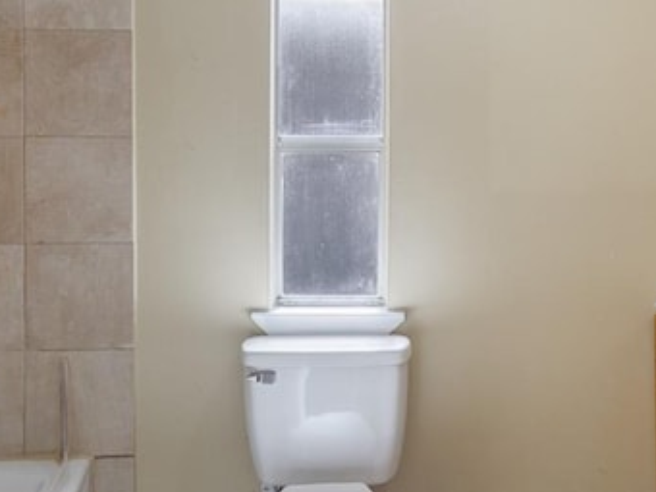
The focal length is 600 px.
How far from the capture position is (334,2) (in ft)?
5.94

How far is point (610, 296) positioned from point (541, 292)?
0.21 metres

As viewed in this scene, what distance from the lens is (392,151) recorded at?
1722mm

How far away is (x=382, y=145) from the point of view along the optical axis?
1.78 meters

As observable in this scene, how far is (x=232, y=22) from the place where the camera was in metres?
1.70

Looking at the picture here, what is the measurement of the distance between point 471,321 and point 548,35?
2.87 feet

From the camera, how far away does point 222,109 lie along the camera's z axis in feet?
5.67

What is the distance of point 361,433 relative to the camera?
5.31ft

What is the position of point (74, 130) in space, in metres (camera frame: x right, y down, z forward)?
(-0.72, -0.34, 1.75)

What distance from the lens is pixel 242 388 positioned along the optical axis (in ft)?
5.89

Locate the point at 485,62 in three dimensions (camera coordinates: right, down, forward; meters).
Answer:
(0.46, -0.54, 1.69)

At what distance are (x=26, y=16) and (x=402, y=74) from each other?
3.55 feet

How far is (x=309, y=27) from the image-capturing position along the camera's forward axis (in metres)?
1.82

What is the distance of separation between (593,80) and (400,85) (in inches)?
22.7

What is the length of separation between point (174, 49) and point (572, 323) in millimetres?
1413

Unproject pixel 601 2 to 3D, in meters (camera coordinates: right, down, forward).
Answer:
(0.81, -0.72, 1.66)

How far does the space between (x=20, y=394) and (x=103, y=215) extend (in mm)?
560

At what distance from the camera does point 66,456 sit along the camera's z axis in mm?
1790
